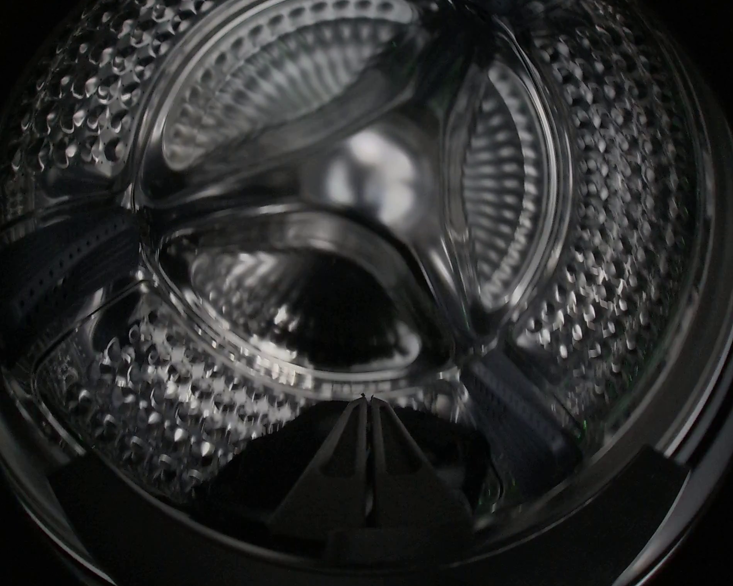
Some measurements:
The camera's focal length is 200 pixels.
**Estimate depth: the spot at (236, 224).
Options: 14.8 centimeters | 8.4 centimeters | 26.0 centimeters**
14.8 centimeters

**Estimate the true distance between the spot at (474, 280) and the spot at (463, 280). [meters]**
0.019 meters

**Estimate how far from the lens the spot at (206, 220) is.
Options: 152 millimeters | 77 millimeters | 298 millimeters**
152 millimeters

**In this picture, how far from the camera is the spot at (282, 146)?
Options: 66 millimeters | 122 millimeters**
122 millimeters

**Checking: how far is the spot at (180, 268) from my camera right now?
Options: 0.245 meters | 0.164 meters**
0.164 meters

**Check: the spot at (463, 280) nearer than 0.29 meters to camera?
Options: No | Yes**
Yes

